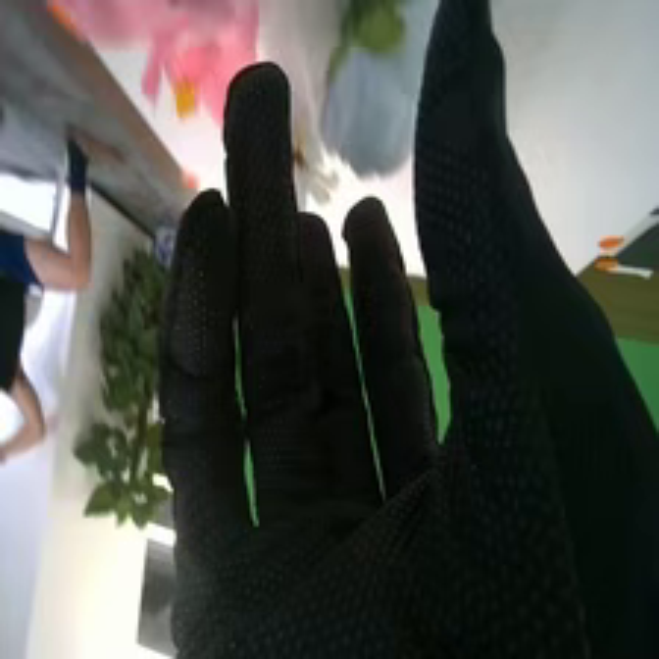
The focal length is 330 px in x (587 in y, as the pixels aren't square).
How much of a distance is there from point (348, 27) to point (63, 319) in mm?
2733

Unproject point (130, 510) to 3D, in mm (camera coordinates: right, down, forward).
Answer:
(-1455, 744, 2379)

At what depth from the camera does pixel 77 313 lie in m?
2.245

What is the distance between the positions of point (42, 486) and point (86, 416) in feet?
1.061

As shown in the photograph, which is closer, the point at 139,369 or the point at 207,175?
the point at 207,175

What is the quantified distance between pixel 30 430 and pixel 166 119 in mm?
2555

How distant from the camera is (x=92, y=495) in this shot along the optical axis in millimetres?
2216

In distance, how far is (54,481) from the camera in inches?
81.13

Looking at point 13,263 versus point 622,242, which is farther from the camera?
point 13,263

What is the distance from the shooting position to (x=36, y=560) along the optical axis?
6.510ft

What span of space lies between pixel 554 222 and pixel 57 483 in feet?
8.883

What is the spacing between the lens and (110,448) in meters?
2.319

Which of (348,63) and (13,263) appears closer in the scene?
(348,63)

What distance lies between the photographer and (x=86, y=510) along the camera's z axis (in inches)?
85.81

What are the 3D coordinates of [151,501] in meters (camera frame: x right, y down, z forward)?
(-1.361, 0.738, 2.481)

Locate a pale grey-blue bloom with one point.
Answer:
(369,110)

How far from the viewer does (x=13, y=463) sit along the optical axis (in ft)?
6.711

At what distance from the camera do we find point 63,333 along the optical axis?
2.169m
